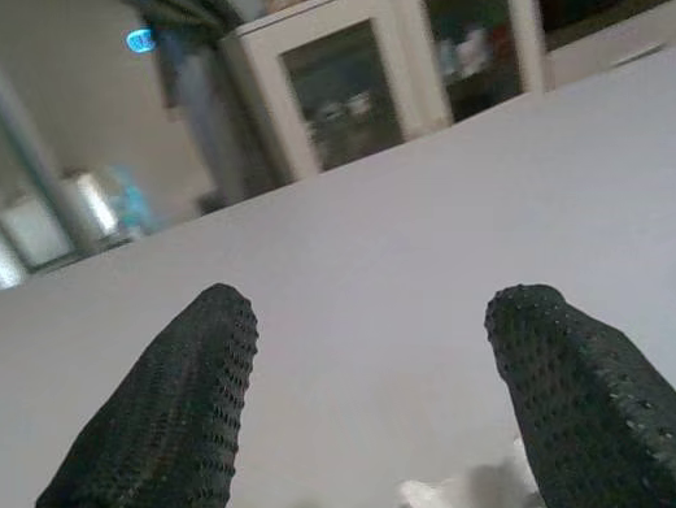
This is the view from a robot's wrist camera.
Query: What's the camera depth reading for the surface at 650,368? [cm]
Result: From where the picture was taken, the surface at 650,368 is about 7.1 centimetres away.
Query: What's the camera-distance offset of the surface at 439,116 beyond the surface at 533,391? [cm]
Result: How much farther the surface at 439,116 is than the surface at 533,391 from the camera: 104.9 centimetres.
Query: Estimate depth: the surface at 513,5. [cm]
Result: Looking through the camera, the surface at 513,5 is about 109.7 centimetres away.
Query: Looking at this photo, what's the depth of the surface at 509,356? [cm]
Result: The surface at 509,356 has a depth from the camera of 9.7 centimetres.
